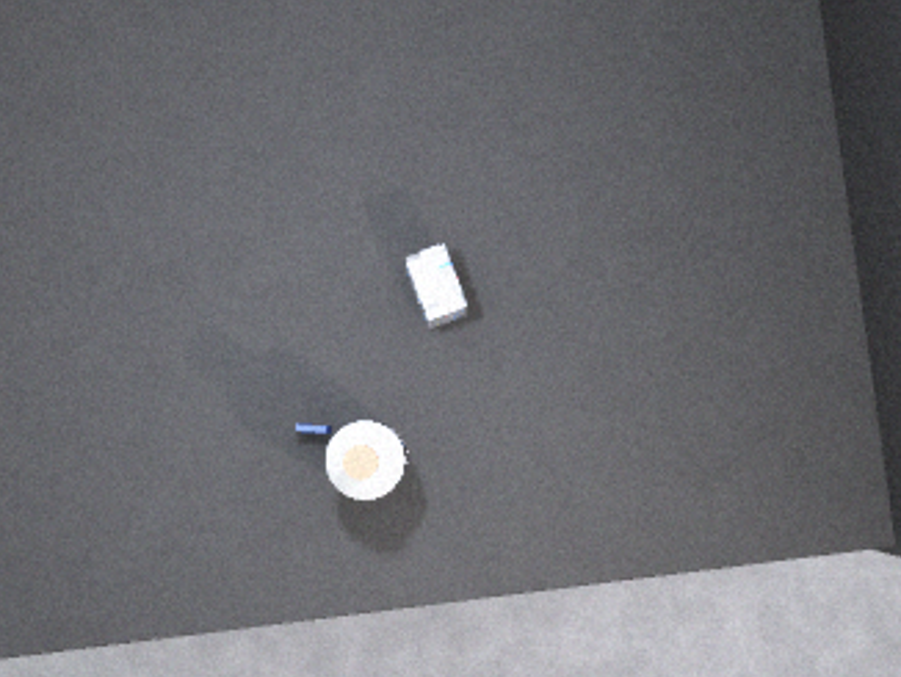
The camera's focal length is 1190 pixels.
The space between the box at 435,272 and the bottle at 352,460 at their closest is 10.7 centimeters.
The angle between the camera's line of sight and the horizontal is 85 deg.
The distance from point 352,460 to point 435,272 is 22.6 centimeters.
